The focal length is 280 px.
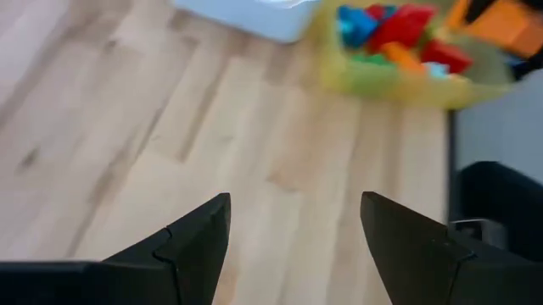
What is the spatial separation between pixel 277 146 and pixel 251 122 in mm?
42

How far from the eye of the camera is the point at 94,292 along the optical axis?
0.037 m

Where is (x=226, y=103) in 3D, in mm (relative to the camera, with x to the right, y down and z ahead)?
(-55, -59, 319)

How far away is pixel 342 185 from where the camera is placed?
321 mm

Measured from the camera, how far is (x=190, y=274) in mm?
68

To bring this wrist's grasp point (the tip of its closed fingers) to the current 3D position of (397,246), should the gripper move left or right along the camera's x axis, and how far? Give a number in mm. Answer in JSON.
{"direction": "right", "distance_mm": 26}

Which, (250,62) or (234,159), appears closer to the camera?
(234,159)

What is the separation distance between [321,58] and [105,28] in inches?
10.45

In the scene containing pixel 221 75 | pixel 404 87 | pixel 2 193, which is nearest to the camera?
pixel 2 193

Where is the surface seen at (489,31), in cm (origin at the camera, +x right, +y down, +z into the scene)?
(19.7, -11.3, 24.8)

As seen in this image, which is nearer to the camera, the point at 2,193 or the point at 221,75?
the point at 2,193

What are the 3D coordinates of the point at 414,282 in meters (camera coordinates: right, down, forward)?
(0.038, 0.035, 0.074)

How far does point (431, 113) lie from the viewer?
0.398 m

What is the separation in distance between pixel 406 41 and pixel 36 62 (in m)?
0.449

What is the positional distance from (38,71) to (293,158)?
280 millimetres

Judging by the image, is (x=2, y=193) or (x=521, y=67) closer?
(x=2, y=193)

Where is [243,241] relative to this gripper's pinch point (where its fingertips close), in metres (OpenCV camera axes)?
(-0.040, 0.067, 0.161)

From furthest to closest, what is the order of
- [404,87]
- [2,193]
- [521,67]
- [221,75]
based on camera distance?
[521,67], [404,87], [221,75], [2,193]

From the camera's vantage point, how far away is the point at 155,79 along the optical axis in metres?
0.307

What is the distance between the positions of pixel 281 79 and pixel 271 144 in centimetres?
9.2

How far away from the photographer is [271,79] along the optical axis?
347mm

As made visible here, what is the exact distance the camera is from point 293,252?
280mm

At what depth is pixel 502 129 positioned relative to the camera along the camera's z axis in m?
1.738

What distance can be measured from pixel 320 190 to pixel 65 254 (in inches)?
9.73

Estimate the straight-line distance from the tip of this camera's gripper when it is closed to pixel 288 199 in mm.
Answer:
191

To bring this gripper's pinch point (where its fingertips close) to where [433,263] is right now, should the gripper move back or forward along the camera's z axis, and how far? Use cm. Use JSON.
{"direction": "back", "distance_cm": 4.4}

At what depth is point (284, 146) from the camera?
319mm
